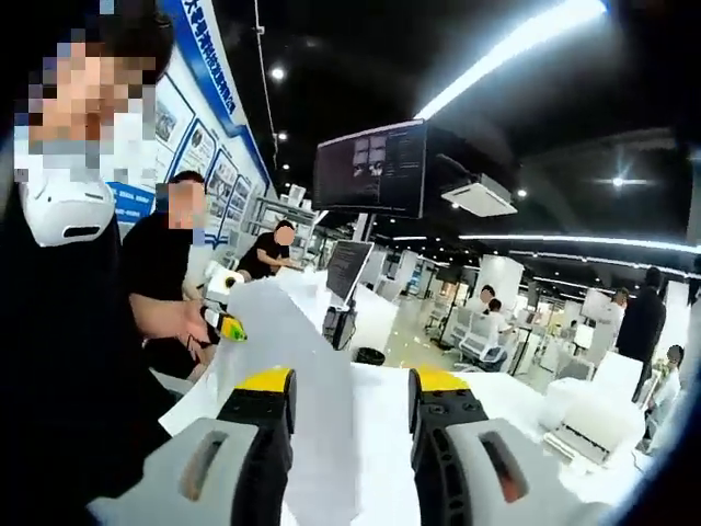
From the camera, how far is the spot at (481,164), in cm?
263.1
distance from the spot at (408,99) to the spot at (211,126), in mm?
2165
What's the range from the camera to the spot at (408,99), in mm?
2034
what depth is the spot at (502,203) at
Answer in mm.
2727
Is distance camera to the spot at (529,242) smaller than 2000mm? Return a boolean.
false
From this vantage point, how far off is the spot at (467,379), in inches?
29.8
